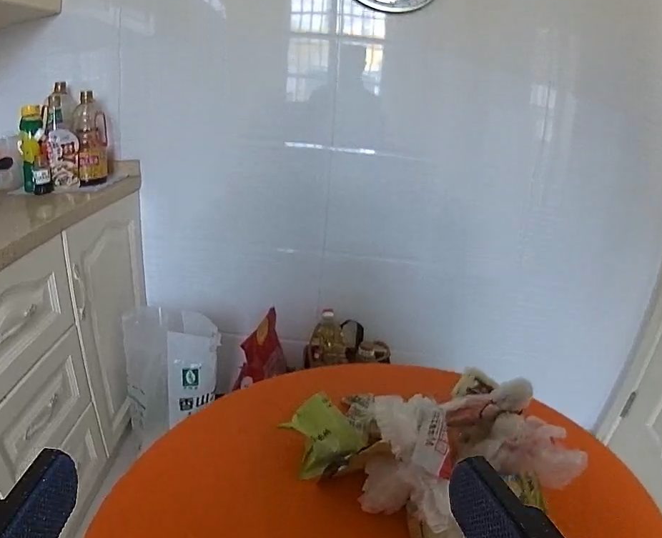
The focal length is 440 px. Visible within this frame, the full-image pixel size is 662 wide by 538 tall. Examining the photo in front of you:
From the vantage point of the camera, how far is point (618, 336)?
1.40m

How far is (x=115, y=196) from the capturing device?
1.03 meters

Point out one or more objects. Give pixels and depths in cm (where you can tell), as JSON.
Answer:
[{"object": "green wrapper", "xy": [322, 434]}, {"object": "white plastic bag", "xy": [175, 373], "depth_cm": 112.5}]

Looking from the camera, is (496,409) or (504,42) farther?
(504,42)

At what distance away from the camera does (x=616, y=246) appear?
1284mm

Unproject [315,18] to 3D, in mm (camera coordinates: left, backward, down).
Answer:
(18, -1095, -678)

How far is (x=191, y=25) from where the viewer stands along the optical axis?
1.10 m

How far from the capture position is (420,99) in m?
1.17

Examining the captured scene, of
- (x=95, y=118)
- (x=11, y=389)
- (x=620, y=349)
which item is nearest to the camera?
(x=11, y=389)

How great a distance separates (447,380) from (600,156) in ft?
3.42

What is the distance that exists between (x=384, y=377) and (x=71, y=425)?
0.78 metres

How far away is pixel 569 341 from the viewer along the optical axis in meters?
1.42

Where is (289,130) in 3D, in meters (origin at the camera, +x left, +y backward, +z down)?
(0.104, -1.211, -0.384)

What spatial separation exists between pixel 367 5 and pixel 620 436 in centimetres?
162.7

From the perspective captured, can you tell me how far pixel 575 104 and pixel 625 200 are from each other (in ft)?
1.13

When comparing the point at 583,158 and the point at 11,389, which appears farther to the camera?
the point at 583,158

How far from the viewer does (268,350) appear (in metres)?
1.27

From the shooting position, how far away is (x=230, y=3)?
1.08m
